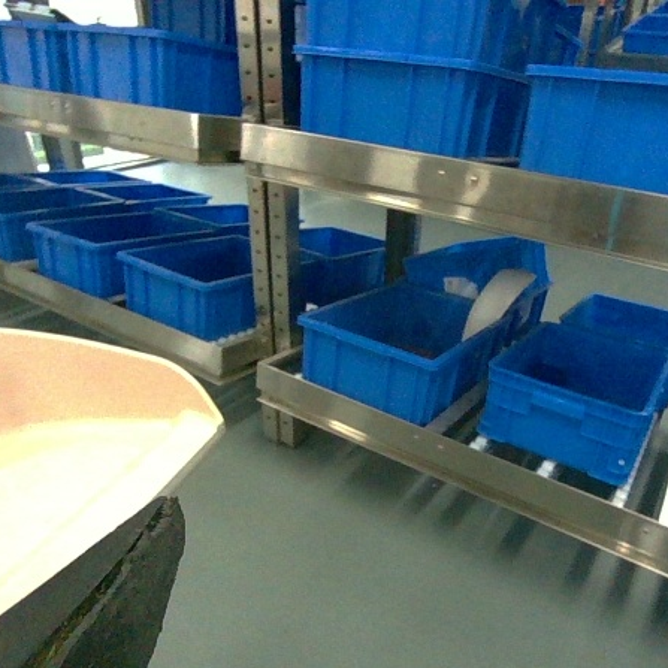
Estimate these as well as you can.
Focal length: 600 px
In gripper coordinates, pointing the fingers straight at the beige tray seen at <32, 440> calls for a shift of 7.1in left and 4.1in down.
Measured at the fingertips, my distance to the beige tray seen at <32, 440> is 10.1in.
